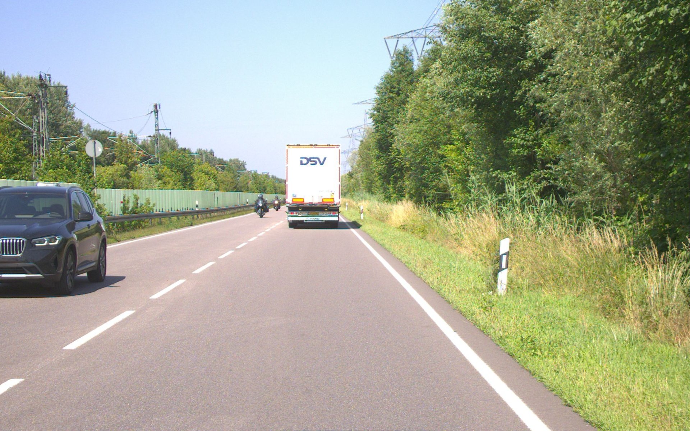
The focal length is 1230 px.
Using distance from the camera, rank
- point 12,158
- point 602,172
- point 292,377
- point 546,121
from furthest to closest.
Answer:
1. point 12,158
2. point 546,121
3. point 602,172
4. point 292,377

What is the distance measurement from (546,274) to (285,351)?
9136 millimetres

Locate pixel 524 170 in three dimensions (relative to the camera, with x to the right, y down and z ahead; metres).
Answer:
(5.18, -1.15, 35.01)

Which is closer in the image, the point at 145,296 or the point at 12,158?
the point at 145,296

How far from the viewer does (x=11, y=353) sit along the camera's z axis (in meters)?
11.7

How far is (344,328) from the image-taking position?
553 inches

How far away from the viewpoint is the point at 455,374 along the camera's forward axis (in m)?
10.6

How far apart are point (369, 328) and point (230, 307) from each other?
3.12m

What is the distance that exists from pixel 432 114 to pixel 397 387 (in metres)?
61.5

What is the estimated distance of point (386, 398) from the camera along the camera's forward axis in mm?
9251

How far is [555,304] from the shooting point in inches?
663

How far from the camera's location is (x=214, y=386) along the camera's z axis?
9.83 meters

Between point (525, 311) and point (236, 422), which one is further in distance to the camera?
point (525, 311)

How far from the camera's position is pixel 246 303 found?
56.3ft

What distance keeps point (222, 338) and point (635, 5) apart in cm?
904

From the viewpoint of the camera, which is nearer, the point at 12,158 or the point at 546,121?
the point at 546,121

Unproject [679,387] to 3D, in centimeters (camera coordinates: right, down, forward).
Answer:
(250, 130, 914)

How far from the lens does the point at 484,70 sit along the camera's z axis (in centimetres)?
3525

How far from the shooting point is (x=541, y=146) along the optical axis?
115 ft

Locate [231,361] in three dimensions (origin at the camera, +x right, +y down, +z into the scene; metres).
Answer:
(-1.01, 1.36, 11.20)

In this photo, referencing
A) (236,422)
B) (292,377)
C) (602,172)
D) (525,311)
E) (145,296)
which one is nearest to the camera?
(236,422)

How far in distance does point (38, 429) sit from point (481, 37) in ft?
96.3

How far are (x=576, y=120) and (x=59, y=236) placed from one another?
1698 centimetres
